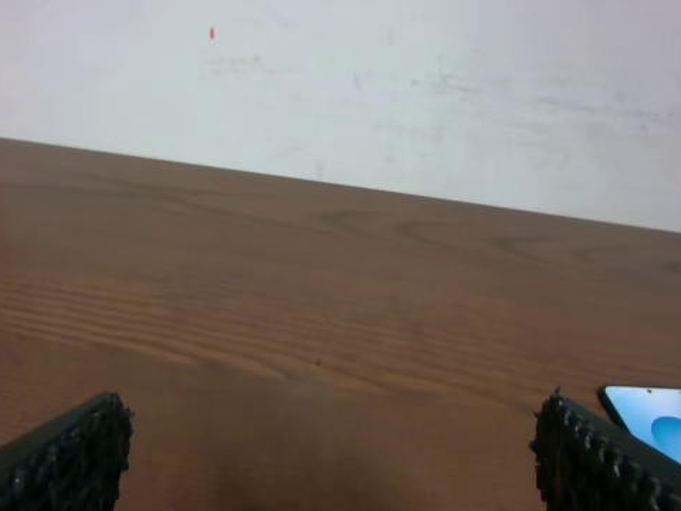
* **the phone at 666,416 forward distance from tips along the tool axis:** 165 millimeters
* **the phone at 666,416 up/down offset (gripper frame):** 167 millimeters down
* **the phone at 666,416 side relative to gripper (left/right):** right
